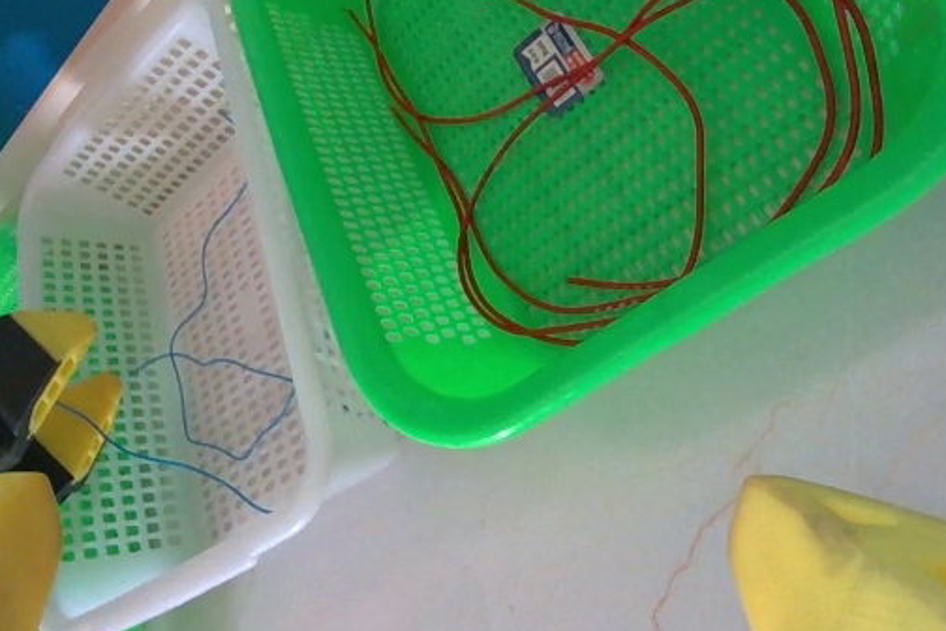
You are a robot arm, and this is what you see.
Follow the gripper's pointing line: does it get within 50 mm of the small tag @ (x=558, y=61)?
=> Nope.
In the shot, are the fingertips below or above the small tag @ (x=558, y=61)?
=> The fingertips appear below the small tag @ (x=558, y=61) in the shot.
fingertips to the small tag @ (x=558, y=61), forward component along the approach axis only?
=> Estimated 13.1 in.
